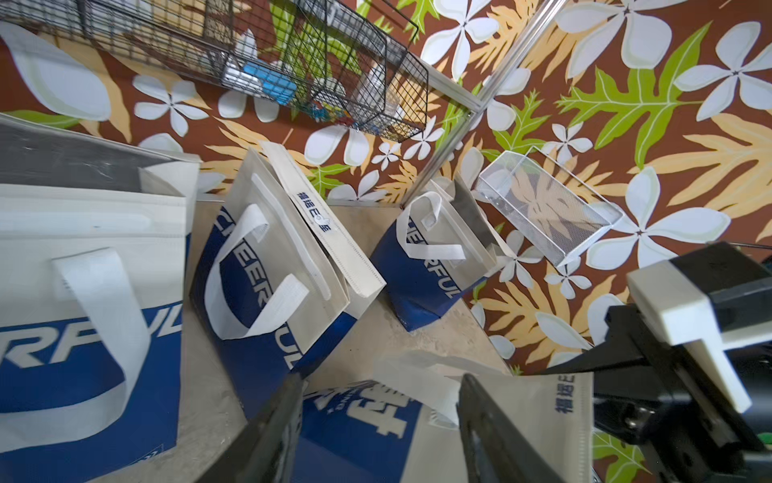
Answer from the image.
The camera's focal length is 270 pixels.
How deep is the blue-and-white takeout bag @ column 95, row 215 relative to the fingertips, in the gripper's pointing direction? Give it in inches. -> Around 3.5 in to go.
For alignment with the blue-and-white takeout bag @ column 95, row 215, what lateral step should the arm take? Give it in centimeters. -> My estimate is 17.3 cm to the left.
